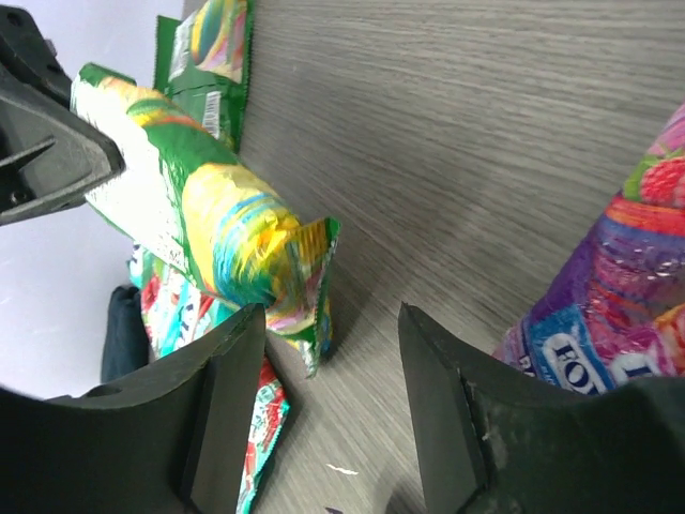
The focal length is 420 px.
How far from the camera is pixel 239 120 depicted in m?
0.313

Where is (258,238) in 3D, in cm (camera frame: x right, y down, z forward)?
(-2.7, -0.8, 14.5)

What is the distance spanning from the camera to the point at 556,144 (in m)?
0.131

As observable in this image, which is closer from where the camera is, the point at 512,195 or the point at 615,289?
the point at 615,289

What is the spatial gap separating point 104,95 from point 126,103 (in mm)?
11

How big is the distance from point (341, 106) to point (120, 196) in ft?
0.381

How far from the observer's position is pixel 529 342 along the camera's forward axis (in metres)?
0.113

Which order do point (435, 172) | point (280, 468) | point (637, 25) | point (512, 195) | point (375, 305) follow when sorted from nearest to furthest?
point (637, 25) < point (512, 195) < point (435, 172) < point (375, 305) < point (280, 468)

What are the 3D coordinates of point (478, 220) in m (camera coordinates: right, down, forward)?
(0.052, -0.015, 0.153)

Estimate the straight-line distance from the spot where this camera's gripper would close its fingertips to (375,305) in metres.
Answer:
0.051

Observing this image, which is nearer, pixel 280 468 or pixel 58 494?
pixel 58 494

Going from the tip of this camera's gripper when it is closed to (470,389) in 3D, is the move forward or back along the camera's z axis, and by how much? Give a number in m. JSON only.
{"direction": "back", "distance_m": 0.076}

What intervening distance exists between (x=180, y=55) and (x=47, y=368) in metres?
0.526

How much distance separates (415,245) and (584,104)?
0.078 m

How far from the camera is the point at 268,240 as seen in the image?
0.144 metres

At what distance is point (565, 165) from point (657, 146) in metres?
0.040

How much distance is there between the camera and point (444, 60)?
166 millimetres

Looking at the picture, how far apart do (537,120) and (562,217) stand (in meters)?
0.033

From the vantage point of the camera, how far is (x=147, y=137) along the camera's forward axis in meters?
0.162

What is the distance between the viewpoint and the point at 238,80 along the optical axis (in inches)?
11.97

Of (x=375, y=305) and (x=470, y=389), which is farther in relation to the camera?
(x=375, y=305)

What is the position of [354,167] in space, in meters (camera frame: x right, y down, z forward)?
(0.009, -0.047, 0.210)

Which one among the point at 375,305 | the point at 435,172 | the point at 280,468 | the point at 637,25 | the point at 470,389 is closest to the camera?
the point at 470,389

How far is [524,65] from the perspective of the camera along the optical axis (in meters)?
0.139

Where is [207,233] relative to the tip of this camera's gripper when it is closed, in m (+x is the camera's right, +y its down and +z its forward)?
(-0.046, -0.028, 0.008)

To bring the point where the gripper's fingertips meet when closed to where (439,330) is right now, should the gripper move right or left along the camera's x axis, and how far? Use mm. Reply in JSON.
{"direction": "right", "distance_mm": 30}

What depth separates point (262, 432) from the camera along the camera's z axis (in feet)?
0.828
